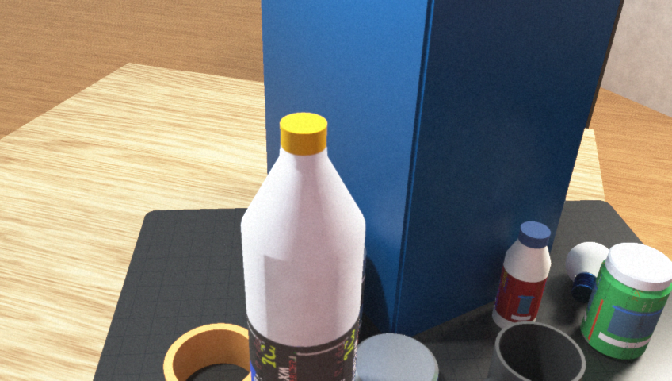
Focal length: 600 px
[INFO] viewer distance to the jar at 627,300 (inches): 23.4
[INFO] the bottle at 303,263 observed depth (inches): 15.5
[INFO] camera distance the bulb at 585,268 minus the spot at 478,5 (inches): 8.6
